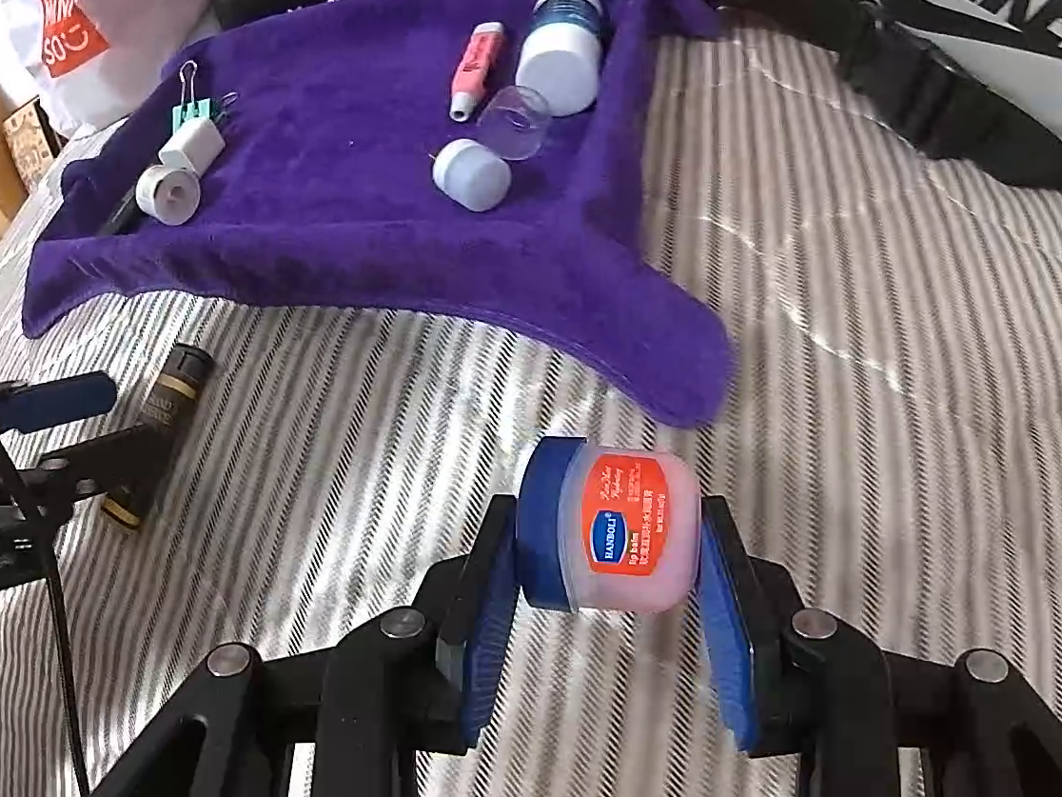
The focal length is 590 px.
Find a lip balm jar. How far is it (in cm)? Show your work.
Position in the image: (609, 522)
Opposite edges: (516, 522), (699, 527)
Size in pixels = √((699 − 516)² + (527 − 522)²) = 183 px
Physical size ≈ 3.5 cm
Distance from the camera = focal length × physical size ÷ size in pixels = 590 × 3.5 ÷ 183 = 11.3 cm
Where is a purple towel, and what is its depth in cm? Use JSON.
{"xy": [319, 204], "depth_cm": 23.0}
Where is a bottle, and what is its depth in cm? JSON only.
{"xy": [561, 49], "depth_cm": 21.5}
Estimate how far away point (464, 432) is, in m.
0.173
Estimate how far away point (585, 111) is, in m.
0.243
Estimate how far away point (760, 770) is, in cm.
11.7
